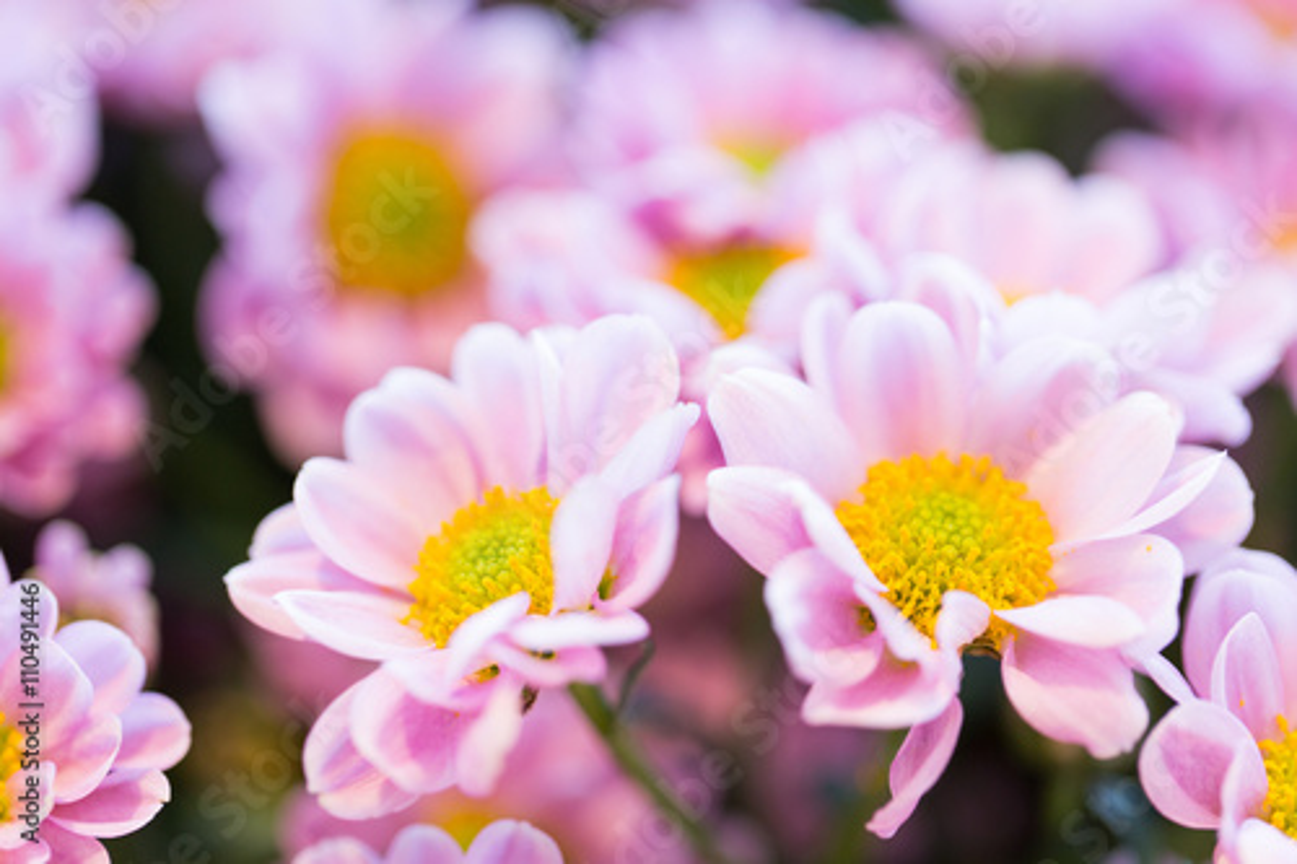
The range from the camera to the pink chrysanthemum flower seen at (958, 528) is 0.210 meters.
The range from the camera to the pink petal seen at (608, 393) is 0.207 meters.
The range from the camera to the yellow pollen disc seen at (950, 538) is 0.210 meters.
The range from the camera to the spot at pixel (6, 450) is 0.253 meters.
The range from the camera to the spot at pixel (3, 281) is 0.265 meters.
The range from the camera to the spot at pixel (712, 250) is 0.273 meters.
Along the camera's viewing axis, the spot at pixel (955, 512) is 0.213 meters out.
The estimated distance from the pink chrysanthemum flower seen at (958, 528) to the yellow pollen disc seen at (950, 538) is 0.001 meters.
